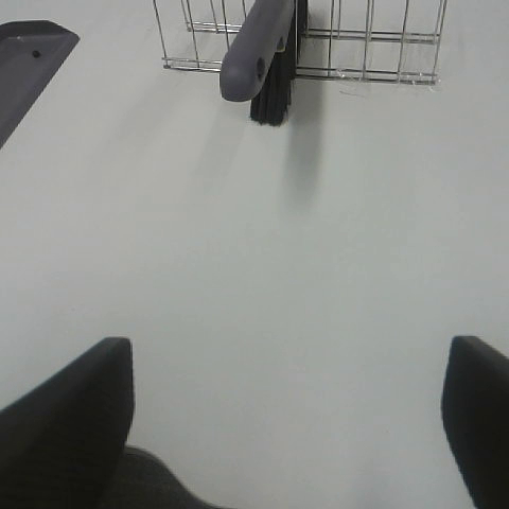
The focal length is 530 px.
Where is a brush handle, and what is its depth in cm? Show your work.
Pixel: (263, 34)
Opposite edges: (236, 37), (272, 57)
Size in pixels = √((272 - 236)² + (57 - 37)²) = 41 px
Physical size ≈ 3.0 cm
Depth = focal length · physical size / size in pixels = 530 · 3.0 / 41 = 38.8 cm
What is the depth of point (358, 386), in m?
0.36
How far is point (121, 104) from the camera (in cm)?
55.6
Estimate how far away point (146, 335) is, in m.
0.39
